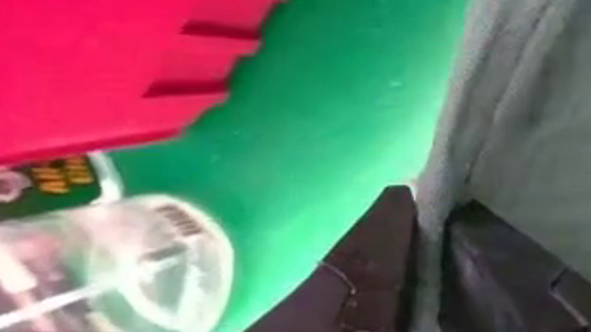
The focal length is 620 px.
How much distance lies between the spot at column 122, row 155 and the spot at column 233, row 50, point to point? (Unit: centimetres) Just the number.
=> 11.0
Where along the depth axis is the spot at column 233, row 50, counting from the camera? (Unit: centimetres) Just the number.
=> 29.4
Need to know if the spot at column 330, row 151 is further from the camera than the spot at column 35, row 130.
=> yes
